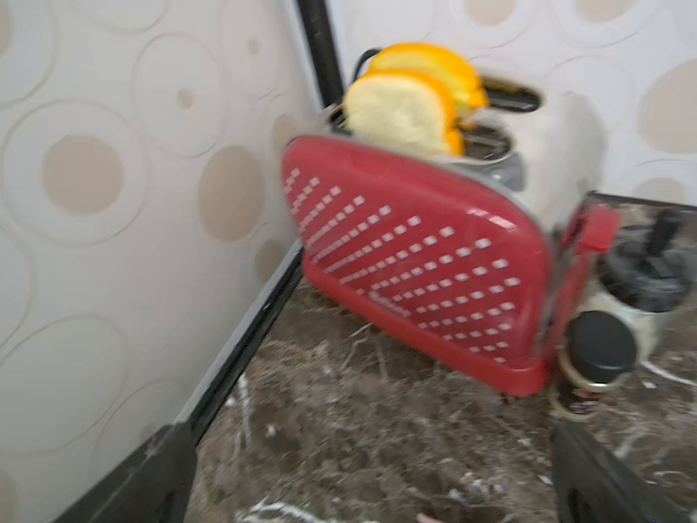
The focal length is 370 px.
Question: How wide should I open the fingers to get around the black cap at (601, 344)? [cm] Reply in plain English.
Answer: Measured across, the black cap at (601, 344) comes to 4.2 centimeters.

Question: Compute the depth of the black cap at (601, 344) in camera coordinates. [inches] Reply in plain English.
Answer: The black cap at (601, 344) is at a depth of 9.3 inches.

